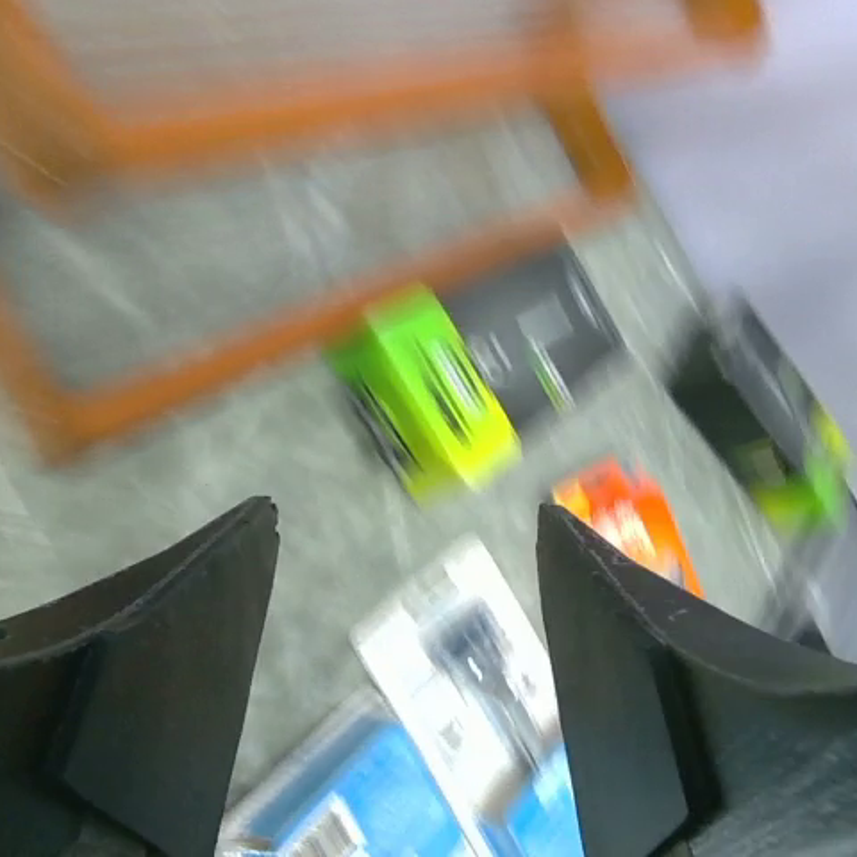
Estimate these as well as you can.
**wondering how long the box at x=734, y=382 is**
Roughly 8.0 in.

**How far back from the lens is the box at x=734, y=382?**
Roughly 21.5 in.

